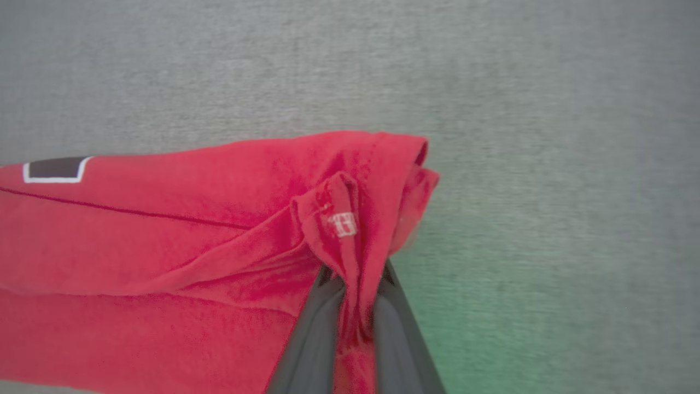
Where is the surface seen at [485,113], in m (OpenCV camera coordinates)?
(0.057, -0.034, 0.110)

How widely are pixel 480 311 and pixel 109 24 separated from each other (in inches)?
9.57

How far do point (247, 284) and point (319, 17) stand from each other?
12.6cm

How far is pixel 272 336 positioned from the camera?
104 millimetres

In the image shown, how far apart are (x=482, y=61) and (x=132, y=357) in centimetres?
19.6

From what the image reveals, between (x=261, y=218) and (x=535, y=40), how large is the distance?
5.40 inches

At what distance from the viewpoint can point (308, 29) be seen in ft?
0.423

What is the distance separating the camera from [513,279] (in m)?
0.101

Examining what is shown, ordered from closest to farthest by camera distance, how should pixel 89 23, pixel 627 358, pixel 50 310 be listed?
pixel 627 358, pixel 50 310, pixel 89 23

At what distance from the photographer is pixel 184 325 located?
109mm

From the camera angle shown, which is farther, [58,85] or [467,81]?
[58,85]

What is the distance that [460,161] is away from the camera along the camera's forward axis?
0.109m

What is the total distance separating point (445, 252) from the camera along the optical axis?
10.5cm

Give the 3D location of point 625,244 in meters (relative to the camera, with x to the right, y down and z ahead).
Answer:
(0.105, 0.019, 0.097)

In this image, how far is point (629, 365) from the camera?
0.092 metres

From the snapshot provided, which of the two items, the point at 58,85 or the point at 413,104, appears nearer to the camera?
the point at 413,104

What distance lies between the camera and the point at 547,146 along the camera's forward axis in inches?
4.16

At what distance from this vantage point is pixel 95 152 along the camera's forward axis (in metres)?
0.133

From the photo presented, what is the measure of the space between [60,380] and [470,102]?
0.221 m

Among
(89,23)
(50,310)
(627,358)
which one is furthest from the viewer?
(89,23)

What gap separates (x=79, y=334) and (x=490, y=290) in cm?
17.8

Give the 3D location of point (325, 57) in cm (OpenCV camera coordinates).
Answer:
(-1.1, -6.4, 12.4)

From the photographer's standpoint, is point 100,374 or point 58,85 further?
point 58,85
